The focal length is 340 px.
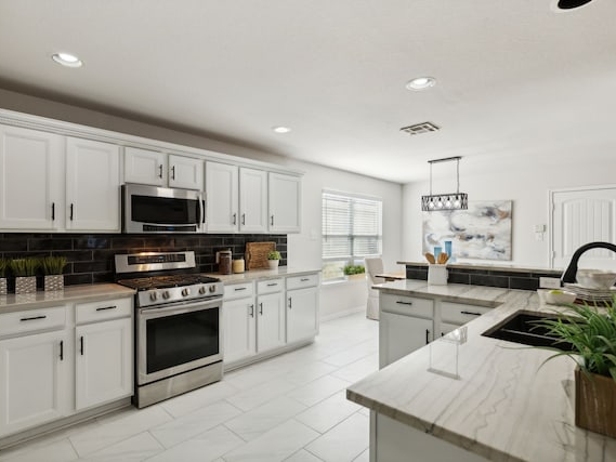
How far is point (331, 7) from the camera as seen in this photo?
5.28ft

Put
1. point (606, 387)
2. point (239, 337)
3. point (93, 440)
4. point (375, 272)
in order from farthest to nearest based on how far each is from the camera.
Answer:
point (375, 272) > point (239, 337) > point (93, 440) > point (606, 387)

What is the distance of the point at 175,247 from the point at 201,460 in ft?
6.66

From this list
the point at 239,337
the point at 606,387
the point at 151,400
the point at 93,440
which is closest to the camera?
the point at 606,387

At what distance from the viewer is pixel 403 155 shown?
4.63 m

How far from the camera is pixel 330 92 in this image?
2581 millimetres

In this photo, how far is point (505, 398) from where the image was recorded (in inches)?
38.7

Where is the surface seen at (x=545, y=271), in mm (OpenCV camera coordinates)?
(1822, 309, 2698)

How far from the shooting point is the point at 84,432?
2319mm

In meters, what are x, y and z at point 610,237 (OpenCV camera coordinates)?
(4.29, 0.09, 5.03)

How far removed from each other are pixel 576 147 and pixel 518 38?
10.7 ft

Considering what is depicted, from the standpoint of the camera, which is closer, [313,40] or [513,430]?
[513,430]

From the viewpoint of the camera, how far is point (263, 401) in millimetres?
2786

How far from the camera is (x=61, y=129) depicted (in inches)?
98.6

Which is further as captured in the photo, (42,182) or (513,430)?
(42,182)

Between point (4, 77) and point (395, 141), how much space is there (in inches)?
138

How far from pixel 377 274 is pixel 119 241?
391 cm

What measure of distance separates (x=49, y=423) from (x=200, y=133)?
280 centimetres

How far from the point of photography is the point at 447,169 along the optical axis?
5637 millimetres

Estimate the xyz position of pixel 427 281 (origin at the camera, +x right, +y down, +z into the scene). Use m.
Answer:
(1.09, 0.47, 3.17)

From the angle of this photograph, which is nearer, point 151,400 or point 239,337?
point 151,400

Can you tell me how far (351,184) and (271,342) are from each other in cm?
315

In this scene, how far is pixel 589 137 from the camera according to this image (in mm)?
3894
